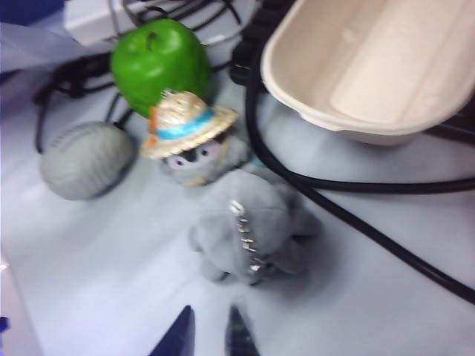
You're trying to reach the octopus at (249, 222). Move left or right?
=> Right
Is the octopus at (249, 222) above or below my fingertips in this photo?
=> Above
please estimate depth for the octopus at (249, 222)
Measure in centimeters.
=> 18.8 cm
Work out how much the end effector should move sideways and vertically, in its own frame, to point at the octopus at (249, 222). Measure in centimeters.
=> Right by 1.2 cm / down by 3.8 cm
